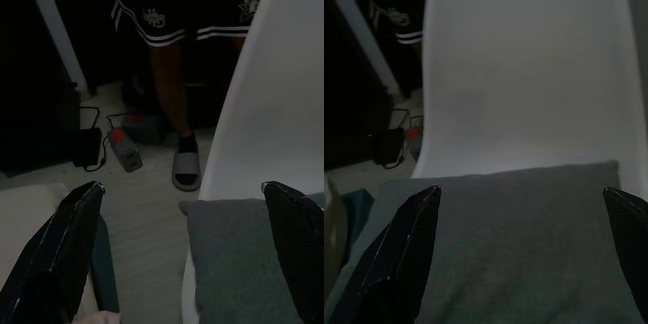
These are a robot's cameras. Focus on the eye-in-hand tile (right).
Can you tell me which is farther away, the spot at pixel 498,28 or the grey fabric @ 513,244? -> The spot at pixel 498,28
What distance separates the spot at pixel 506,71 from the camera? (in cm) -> 47cm
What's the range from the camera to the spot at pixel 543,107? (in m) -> 0.48m
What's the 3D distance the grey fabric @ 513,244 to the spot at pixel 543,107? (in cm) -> 26cm
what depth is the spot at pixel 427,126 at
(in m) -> 0.56m
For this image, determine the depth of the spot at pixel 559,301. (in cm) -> 29cm
